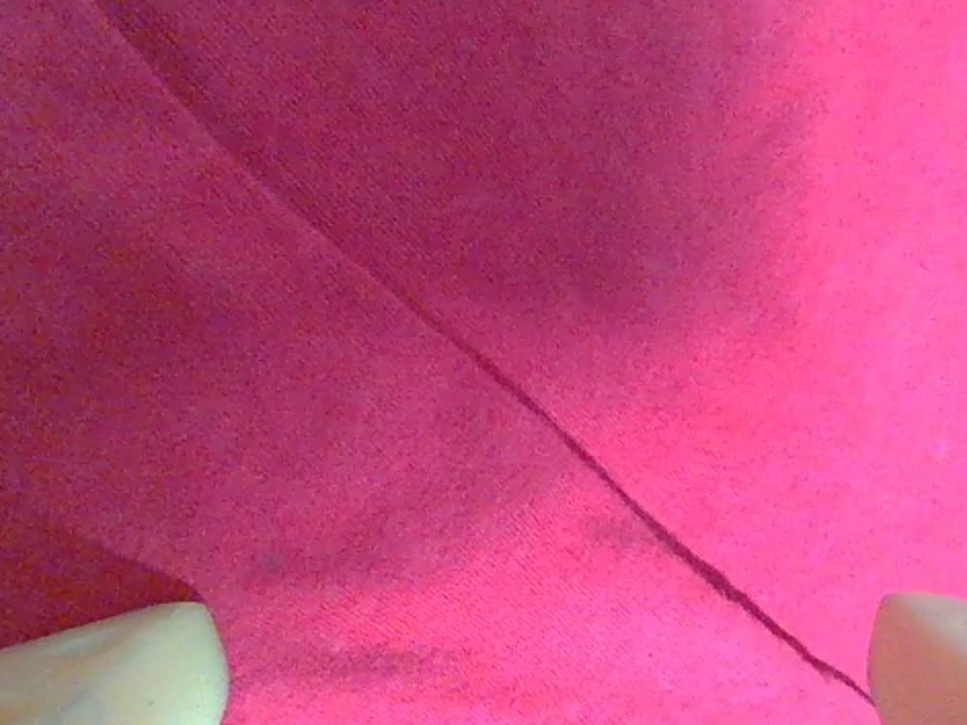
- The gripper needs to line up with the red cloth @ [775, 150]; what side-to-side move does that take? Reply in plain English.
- 4.1 centimetres right.
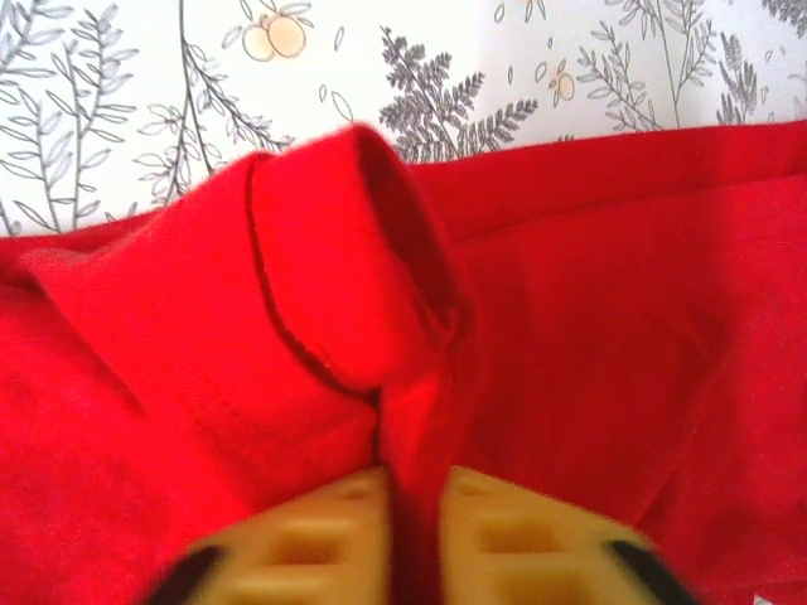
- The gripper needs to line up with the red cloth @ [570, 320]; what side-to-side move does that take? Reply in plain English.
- 5.0 centimetres right.
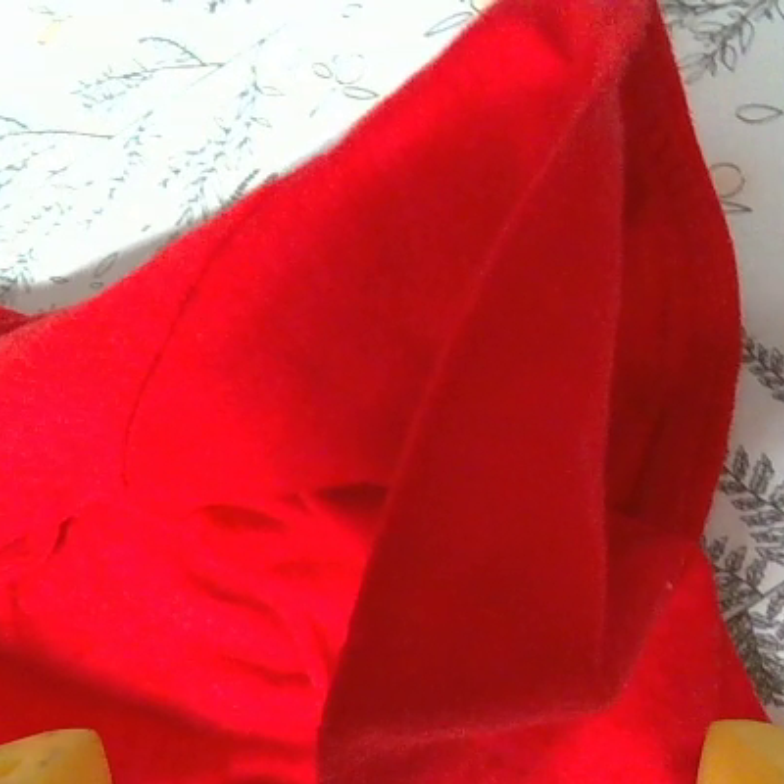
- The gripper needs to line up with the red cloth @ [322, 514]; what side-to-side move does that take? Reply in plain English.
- 1.6 centimetres left.
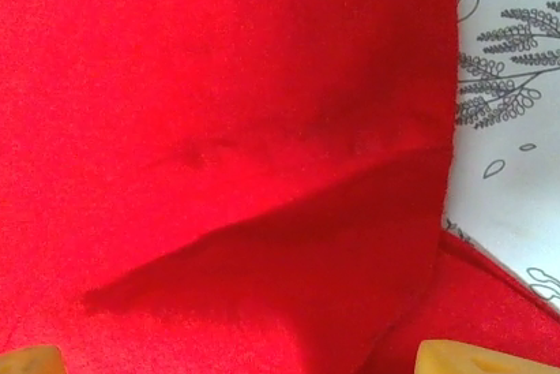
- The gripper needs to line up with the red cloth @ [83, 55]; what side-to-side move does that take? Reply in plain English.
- 5.3 centimetres left.
